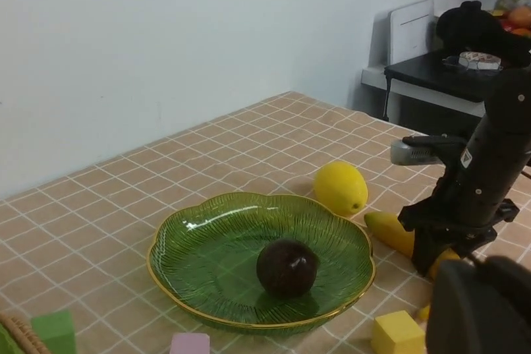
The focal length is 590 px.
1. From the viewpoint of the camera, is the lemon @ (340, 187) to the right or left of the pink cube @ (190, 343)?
right
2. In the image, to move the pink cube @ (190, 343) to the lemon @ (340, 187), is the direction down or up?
up
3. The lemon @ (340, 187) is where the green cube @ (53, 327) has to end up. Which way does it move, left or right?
right
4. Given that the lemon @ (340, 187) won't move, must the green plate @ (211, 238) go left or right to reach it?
right
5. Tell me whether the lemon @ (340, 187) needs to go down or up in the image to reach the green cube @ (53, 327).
down
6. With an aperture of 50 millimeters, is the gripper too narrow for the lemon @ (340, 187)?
yes
